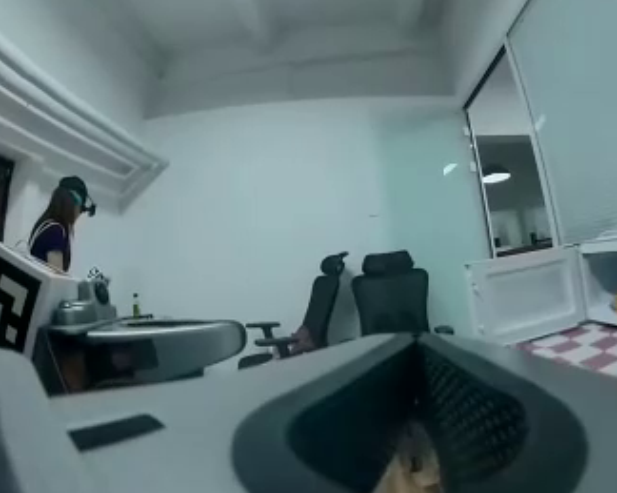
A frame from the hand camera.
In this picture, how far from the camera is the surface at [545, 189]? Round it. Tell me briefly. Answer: The camera depth at the surface at [545, 189] is 1.1 m.
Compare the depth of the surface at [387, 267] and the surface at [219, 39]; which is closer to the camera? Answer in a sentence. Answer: Looking at the surface at [387, 267] and the surface at [219, 39], what sits nearer the lens is the surface at [387, 267].
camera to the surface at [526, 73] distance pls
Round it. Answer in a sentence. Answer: From where the picture was taken, the surface at [526, 73] is about 1.1 m away.
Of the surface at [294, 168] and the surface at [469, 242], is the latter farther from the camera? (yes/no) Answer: no
